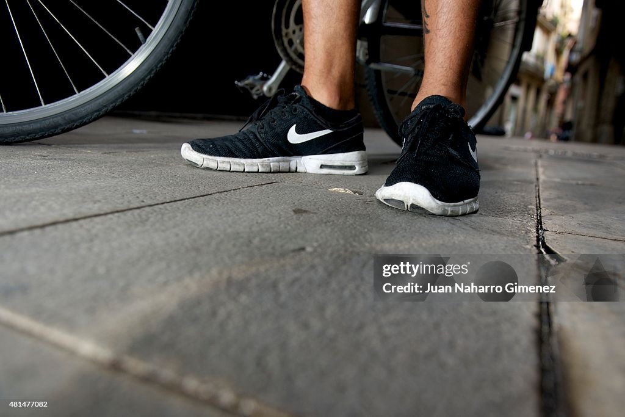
Before I do anything, I need to know how wide the black nike sneaker at pixel (287, 140) is. Answer in centimetres. A rough figure will do.
=> About 12 cm.
The black nike sneaker at pixel (287, 140) to the white rubber sole at pixel (283, 163), how far, in centimetres? A rough figure will do.
=> About 4 cm.
What is the longest measurement of the white rubber sole at pixel (283, 163), in centimetres? A rough figure will do.
=> About 29 cm.
Estimate the distance between the camera and the white rubber sole at pixel (283, 163). Answer in centimetres. A rough figure will do.
=> About 89 cm.
What's your best estimate of how long the black nike sneaker at pixel (287, 140) is, in centimetres? A rough figure will do.
=> About 27 cm.
